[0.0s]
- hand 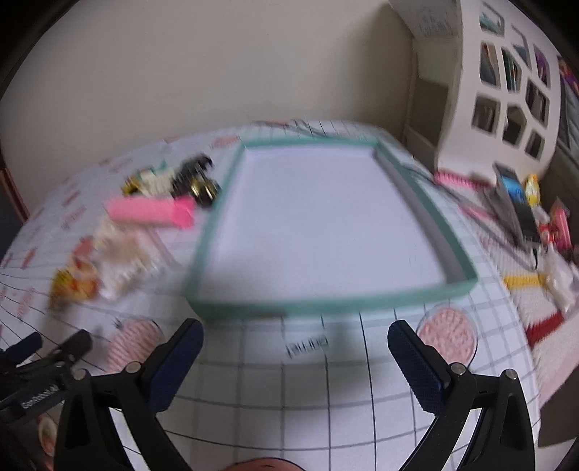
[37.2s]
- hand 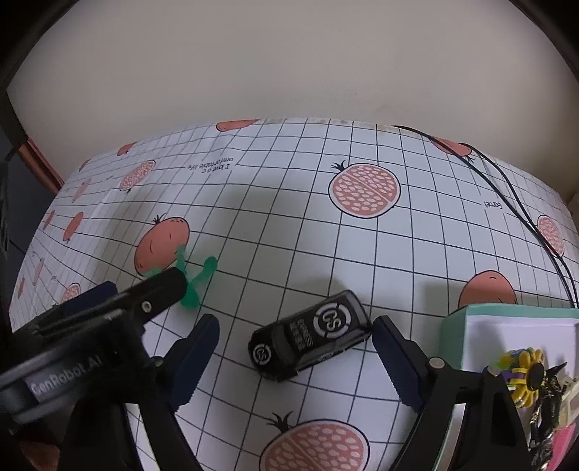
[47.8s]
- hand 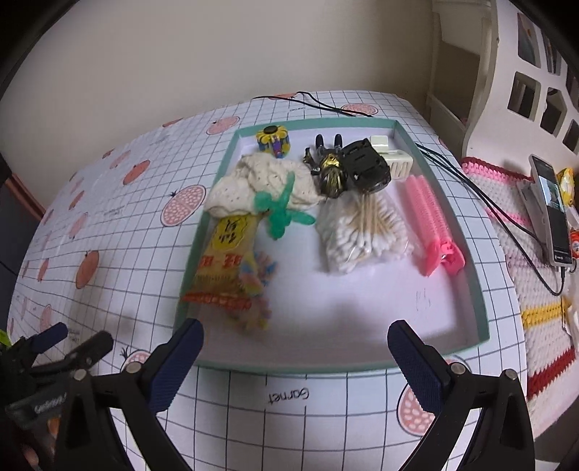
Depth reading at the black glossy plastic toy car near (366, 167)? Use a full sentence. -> From the viewpoint of this photo, the black glossy plastic toy car near (366, 167) is 168 mm away.
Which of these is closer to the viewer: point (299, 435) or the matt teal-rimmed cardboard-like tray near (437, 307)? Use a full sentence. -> Out of point (299, 435) and the matt teal-rimmed cardboard-like tray near (437, 307), closest to the camera is point (299, 435).
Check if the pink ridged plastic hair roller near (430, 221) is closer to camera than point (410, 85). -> Yes
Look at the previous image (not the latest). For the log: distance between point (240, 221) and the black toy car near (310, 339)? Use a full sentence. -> The 3D distance between point (240, 221) and the black toy car near (310, 339) comes to 119 mm.
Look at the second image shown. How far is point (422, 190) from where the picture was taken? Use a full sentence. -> Along the camera's viewing axis, point (422, 190) is 175 mm out.
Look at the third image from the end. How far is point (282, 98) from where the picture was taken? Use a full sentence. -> Along the camera's viewing axis, point (282, 98) is 483 mm out.
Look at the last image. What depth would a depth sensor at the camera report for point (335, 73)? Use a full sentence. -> Point (335, 73) sits 382 mm from the camera.
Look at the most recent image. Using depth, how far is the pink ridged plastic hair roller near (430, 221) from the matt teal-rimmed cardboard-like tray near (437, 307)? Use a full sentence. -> The matt teal-rimmed cardboard-like tray near (437, 307) lies at a distance from the pink ridged plastic hair roller near (430, 221) of about 74 mm.
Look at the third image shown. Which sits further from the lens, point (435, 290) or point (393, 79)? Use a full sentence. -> Comparing how far point (393, 79) and point (435, 290) are from the camera, the farther is point (393, 79).
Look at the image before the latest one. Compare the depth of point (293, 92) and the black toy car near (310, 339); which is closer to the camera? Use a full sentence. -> Out of point (293, 92) and the black toy car near (310, 339), closest to the camera is the black toy car near (310, 339).
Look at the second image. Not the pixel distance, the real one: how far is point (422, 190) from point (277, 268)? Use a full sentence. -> Going straight from point (422, 190) to point (277, 268) covers 149 mm.
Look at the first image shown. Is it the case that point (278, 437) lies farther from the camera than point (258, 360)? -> No
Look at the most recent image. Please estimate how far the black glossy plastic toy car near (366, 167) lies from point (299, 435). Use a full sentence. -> The segment joining the black glossy plastic toy car near (366, 167) and point (299, 435) has a length of 214 mm.
